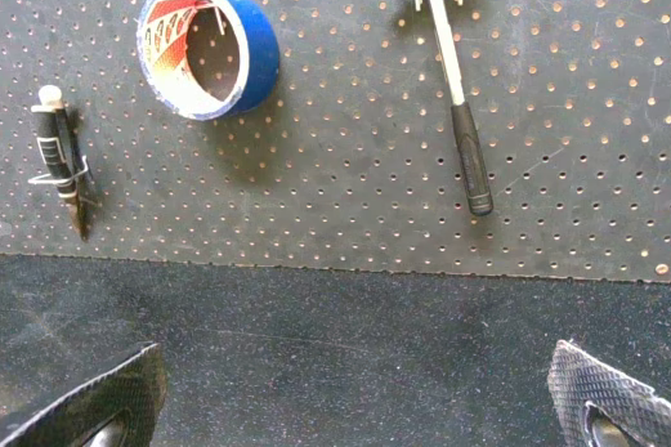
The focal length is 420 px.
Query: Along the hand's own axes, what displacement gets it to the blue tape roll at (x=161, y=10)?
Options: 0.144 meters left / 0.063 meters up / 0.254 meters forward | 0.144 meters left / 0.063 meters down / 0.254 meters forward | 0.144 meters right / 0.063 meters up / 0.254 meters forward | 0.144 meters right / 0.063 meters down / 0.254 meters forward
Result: 0.144 meters left / 0.063 meters up / 0.254 meters forward
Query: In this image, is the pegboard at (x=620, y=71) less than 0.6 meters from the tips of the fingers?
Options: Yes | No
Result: Yes
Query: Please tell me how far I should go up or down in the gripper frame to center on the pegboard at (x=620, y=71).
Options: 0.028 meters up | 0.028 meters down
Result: 0.028 meters up
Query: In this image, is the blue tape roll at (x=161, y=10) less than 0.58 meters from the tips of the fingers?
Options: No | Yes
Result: Yes
